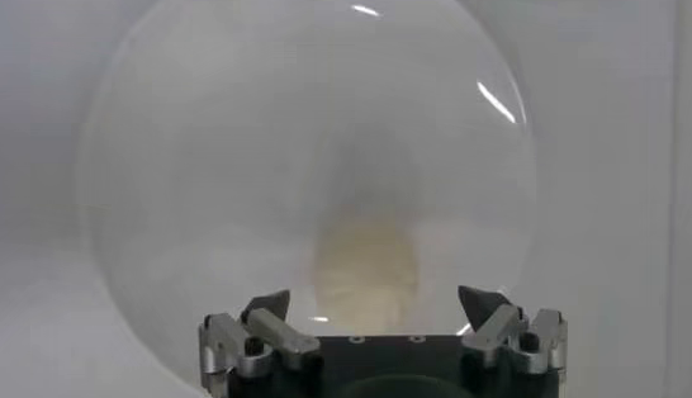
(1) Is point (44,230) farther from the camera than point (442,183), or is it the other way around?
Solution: point (442,183)
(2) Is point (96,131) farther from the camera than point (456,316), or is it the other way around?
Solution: point (456,316)
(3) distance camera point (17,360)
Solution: 256 millimeters
